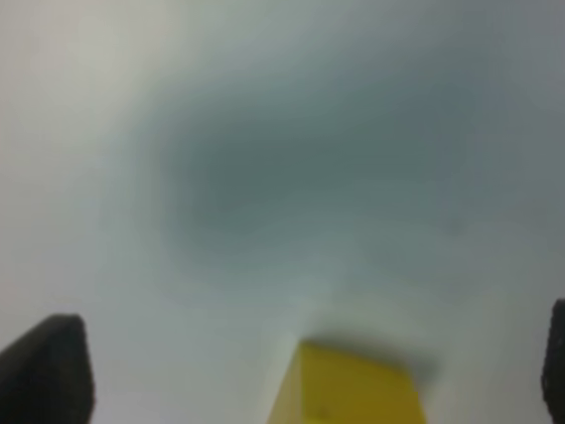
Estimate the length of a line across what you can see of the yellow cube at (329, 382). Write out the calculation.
Real size ≈ 4.4 cm
Edge pixels: (282, 382), (413, 382)
Size in the image = 413 − 282 = 131 px
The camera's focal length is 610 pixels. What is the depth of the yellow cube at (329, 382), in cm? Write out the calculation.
Distance = focal length × real size / size in the image = 610 × 4.4 / 131 = 20.5 cm
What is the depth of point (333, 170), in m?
0.183
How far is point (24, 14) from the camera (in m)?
0.162
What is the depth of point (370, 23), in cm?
16.9
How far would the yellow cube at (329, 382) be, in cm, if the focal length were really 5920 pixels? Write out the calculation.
Distance = focal length × real size / size in the image = 5920 × 4.4 / 131 = 198.8 cm
